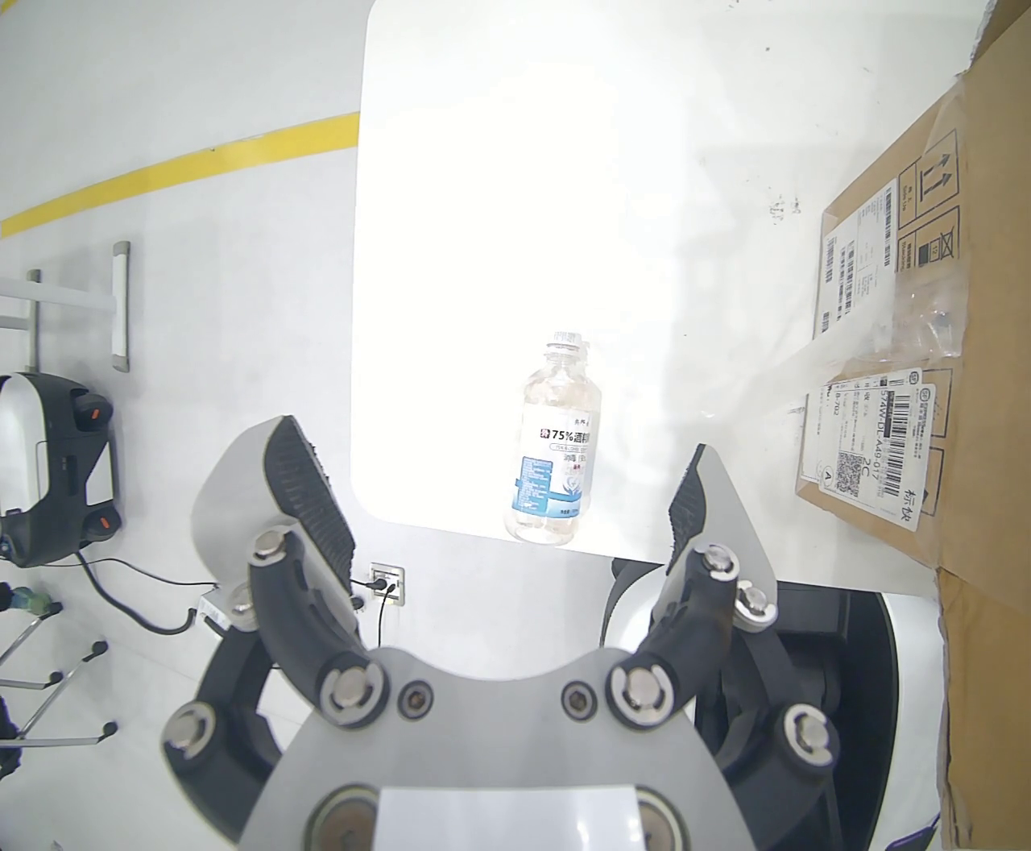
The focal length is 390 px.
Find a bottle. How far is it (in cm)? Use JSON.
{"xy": [552, 471], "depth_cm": 31.3}
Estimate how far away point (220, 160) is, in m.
1.18
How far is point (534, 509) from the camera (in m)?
0.32
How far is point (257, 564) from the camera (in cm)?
7.9
